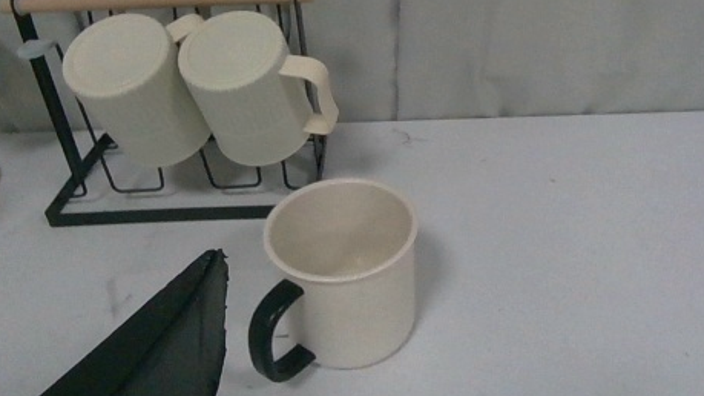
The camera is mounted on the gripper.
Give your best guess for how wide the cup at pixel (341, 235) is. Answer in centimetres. around 8.1 centimeters
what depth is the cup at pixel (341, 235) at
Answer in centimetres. around 43.6 centimeters
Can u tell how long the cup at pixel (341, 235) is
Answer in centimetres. around 11.8 centimeters
